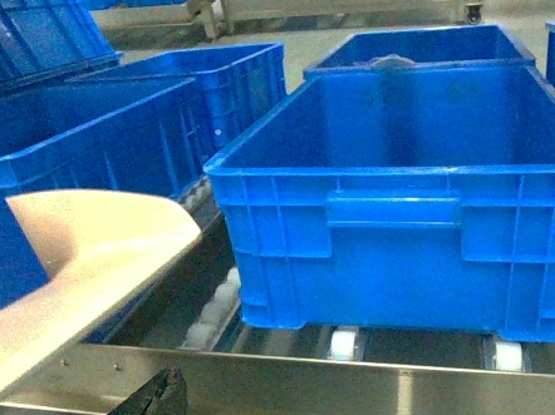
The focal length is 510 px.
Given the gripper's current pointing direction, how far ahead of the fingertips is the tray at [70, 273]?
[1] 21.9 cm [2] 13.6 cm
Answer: 1
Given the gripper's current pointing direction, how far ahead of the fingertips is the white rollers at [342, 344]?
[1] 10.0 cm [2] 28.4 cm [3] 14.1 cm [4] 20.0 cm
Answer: 2
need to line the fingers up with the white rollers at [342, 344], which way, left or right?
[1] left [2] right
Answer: 1
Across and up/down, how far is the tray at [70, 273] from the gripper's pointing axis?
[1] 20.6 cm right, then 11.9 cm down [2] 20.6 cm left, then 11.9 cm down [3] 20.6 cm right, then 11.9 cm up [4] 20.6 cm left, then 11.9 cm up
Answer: 2
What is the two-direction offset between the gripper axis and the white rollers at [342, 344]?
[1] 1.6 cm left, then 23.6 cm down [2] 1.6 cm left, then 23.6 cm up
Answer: 1
